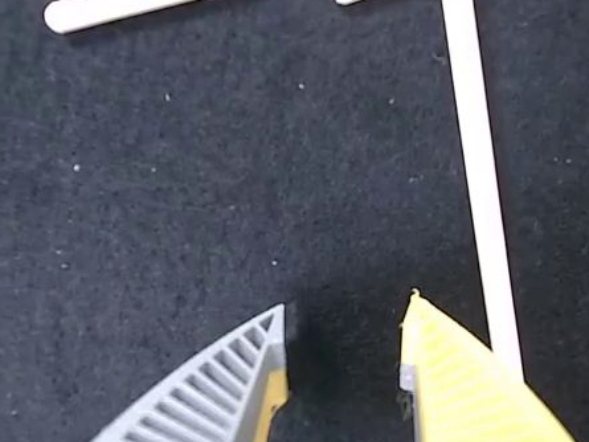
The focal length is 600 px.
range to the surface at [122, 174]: 12.7 cm
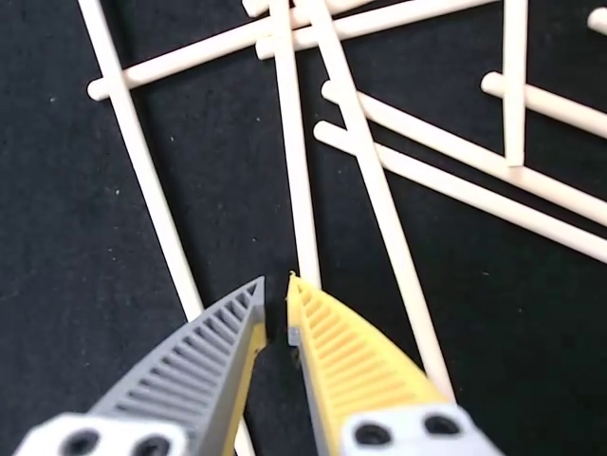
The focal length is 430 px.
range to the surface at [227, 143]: 13.2 cm
